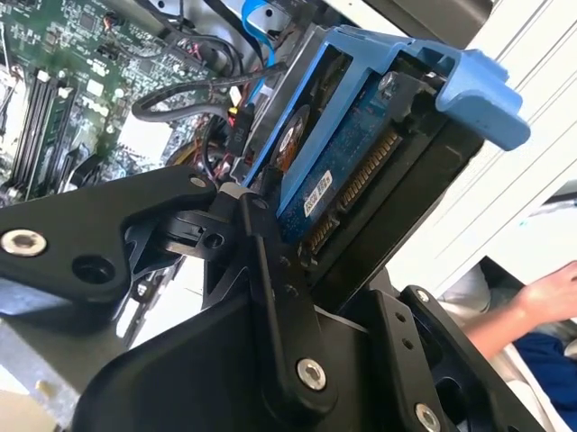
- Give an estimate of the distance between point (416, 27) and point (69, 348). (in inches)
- approx 8.1 in
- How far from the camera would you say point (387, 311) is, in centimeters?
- Its depth is about 9.5 cm.
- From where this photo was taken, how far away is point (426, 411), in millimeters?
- The depth is 71 mm.
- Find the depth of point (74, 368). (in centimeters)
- 6.1 cm.
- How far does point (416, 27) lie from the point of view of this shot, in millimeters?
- Roughly 189 mm.
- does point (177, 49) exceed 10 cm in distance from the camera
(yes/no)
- yes
